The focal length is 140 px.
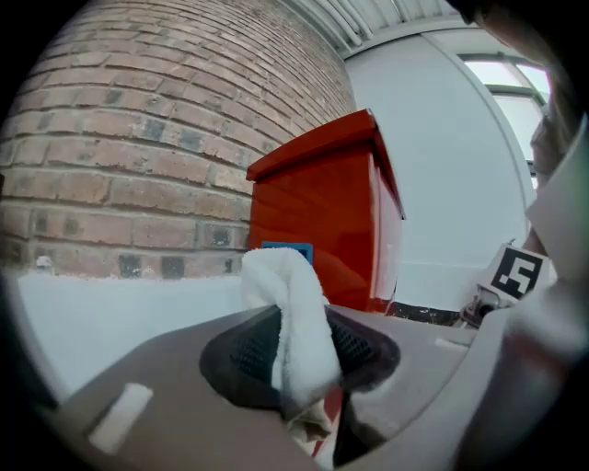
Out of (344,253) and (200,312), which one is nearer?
(344,253)

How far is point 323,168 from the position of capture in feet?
0.39

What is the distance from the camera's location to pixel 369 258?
90mm

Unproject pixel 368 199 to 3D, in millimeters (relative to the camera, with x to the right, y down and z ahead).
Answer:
(52, -28, 92)

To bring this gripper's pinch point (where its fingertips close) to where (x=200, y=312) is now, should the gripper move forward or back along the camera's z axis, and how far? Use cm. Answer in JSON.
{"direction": "forward", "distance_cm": 9.7}

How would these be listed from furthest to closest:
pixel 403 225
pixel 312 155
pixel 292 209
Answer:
pixel 403 225 → pixel 292 209 → pixel 312 155

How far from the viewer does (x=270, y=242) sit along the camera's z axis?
6.59 inches

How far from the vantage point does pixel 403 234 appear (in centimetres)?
73.0

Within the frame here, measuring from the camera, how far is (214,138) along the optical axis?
23.2 cm

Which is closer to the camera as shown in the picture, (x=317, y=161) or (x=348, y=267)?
(x=348, y=267)

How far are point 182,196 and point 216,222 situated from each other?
0.08 m

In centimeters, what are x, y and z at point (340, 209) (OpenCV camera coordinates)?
(3.5, -2.3, 10.7)

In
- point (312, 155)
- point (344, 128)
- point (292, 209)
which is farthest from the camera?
point (292, 209)

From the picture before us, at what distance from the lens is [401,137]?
0.73 m

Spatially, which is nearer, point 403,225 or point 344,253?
point 344,253

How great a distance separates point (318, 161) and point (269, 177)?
8.3cm

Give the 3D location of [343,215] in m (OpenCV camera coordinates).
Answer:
(0.037, -0.017, 0.105)

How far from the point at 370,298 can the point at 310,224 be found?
3.10 inches

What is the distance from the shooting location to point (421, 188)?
663 millimetres

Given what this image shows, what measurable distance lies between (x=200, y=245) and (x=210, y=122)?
0.26 m

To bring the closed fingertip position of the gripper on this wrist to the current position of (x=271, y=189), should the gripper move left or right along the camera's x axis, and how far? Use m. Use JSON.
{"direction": "left", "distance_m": 0.041}

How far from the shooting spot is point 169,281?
0.613ft

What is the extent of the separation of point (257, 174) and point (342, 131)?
0.13 meters

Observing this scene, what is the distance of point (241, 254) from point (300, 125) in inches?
18.48

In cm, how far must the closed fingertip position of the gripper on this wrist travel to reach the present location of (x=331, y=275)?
3.1

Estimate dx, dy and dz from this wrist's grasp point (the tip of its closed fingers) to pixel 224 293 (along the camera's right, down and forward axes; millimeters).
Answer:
(-150, 57, 134)

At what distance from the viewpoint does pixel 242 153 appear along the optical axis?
0.28 metres
